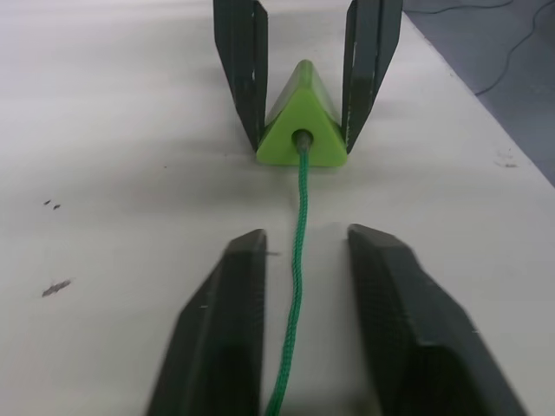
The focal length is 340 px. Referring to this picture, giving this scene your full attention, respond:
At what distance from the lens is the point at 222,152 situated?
134mm

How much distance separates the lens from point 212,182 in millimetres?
124

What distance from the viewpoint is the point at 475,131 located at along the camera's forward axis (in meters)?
0.143

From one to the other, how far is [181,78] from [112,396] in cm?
14.2

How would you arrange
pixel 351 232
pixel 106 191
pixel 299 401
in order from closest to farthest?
pixel 299 401
pixel 351 232
pixel 106 191

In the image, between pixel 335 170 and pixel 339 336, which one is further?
pixel 335 170

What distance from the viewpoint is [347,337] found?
8.7 centimetres

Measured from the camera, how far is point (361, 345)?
86 mm

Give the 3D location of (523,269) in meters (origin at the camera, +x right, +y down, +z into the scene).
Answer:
(0.073, 0.018, 0.101)

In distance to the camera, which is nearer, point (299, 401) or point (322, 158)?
point (299, 401)

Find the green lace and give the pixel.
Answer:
(295, 285)

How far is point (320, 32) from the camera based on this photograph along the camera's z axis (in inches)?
7.92

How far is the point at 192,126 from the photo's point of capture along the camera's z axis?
0.476ft

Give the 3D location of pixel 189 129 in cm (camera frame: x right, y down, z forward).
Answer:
(-3.7, -3.2, 14.4)

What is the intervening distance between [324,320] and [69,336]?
0.067 m

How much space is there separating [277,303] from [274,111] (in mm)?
69

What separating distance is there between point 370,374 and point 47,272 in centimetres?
9.5

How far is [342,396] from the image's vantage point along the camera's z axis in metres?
0.078
